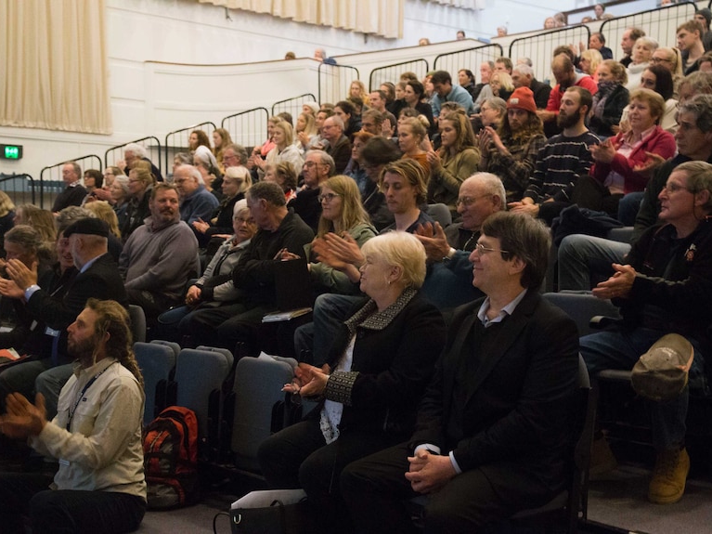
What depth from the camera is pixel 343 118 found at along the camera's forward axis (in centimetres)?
841

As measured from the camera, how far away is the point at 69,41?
12.3 meters

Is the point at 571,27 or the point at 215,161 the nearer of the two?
the point at 215,161

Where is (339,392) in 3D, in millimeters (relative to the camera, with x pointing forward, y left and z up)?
(2815, 56, -424)

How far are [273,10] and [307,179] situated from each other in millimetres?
9713

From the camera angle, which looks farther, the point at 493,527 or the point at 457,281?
the point at 457,281

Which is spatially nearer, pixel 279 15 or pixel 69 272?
pixel 69 272

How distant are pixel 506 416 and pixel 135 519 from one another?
1588 millimetres

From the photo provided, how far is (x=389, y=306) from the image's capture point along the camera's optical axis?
297cm

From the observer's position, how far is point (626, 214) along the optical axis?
173 inches

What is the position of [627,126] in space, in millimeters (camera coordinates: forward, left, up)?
(5312, -1738, 899)

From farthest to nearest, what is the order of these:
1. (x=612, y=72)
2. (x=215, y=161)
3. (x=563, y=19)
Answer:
(x=563, y=19)
(x=215, y=161)
(x=612, y=72)

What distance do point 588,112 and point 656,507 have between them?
308cm

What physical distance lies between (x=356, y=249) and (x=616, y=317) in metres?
1.14

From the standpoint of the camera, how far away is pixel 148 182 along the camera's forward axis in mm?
7072

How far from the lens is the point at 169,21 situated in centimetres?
1358

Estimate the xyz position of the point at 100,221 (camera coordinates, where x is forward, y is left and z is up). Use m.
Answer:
(4.43, 1.35, 0.24)

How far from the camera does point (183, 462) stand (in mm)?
3654

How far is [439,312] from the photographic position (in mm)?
2938

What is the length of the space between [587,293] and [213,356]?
171cm

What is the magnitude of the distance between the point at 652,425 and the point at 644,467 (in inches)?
14.4

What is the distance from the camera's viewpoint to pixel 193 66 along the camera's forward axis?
13.5m

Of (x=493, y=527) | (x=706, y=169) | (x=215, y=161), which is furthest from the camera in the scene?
(x=215, y=161)
